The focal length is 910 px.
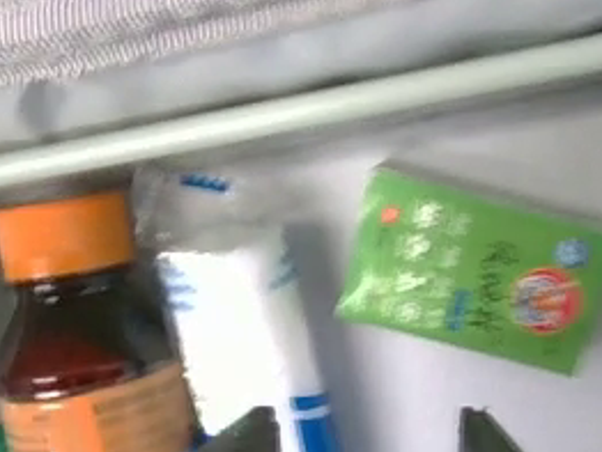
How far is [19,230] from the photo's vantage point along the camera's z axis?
0.668 feet

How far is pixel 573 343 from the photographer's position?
19.8 centimetres

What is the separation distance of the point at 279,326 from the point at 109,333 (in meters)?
0.037

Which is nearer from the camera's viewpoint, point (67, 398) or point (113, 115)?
point (113, 115)

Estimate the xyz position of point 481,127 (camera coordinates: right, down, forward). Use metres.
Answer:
(0.043, -0.023, 0.213)

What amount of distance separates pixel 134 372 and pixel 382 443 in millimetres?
66

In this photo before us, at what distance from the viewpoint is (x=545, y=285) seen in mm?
198

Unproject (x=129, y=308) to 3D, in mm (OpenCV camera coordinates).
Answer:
(-38, 19, 208)

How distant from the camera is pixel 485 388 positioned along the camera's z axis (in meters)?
0.219

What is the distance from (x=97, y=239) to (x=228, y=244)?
0.100 ft

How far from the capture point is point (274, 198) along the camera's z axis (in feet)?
0.722

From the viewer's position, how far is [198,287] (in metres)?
0.196

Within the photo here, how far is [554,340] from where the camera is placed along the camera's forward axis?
0.199m

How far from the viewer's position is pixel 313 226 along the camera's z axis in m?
0.223

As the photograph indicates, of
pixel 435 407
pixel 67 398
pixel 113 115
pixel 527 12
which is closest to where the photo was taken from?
pixel 527 12

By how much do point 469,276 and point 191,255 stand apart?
0.061 metres

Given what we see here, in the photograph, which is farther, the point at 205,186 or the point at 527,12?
the point at 205,186

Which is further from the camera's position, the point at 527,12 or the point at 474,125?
the point at 474,125

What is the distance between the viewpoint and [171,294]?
0.200 m

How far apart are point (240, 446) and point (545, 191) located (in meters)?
0.115

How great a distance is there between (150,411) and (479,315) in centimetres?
7.7

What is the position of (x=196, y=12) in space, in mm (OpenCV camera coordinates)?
(-14, -30, 134)

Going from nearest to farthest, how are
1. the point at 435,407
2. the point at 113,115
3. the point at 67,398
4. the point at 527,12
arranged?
the point at 527,12 → the point at 113,115 → the point at 67,398 → the point at 435,407
